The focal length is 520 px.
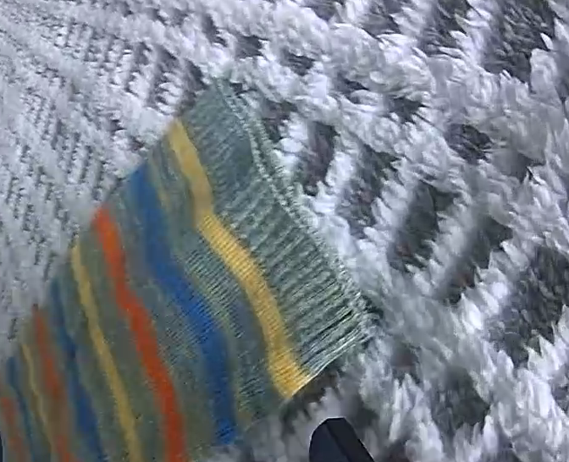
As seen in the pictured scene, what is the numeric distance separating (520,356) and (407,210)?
54 millimetres

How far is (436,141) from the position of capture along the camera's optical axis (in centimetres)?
15.1

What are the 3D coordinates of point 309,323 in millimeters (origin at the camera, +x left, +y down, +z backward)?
(-8, 29, -165)

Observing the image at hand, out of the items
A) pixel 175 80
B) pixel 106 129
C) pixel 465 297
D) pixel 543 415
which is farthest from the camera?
pixel 106 129

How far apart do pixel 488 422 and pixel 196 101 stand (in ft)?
0.58

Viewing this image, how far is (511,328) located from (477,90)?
6.5cm

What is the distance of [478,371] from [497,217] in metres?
0.04

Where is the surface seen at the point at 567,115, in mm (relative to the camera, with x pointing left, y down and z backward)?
(-74, -31, -118)

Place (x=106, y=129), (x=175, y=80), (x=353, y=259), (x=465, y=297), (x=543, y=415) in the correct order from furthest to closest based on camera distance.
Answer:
1. (x=106, y=129)
2. (x=175, y=80)
3. (x=353, y=259)
4. (x=465, y=297)
5. (x=543, y=415)

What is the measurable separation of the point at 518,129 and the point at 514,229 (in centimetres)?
2.7

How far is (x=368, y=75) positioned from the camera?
0.560 ft

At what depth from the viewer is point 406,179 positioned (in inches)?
6.10

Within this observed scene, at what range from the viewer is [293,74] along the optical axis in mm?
194

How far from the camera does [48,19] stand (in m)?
0.42

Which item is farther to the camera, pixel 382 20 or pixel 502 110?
pixel 382 20

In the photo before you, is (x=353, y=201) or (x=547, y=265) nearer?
(x=547, y=265)

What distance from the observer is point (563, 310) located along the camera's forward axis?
0.12 m

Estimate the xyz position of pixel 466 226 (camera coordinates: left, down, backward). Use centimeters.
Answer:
(-5.1, -0.2, -13.9)

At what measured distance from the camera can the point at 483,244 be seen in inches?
5.24

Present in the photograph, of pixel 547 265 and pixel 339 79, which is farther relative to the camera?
pixel 339 79

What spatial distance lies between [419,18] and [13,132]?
398 millimetres

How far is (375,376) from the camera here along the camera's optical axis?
0.484 ft

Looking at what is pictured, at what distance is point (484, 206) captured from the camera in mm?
137
